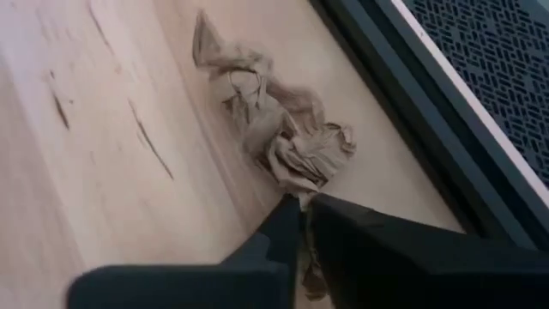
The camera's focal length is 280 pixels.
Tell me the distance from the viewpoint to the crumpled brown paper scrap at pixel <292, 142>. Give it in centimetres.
10.8 cm
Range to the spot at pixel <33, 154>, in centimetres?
11.6 cm
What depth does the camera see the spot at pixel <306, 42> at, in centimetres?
13.2 cm
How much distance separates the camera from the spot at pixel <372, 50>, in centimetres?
12.3 cm
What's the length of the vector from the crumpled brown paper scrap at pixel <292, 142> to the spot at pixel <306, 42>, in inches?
2.2 in
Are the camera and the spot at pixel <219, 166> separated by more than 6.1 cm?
Yes
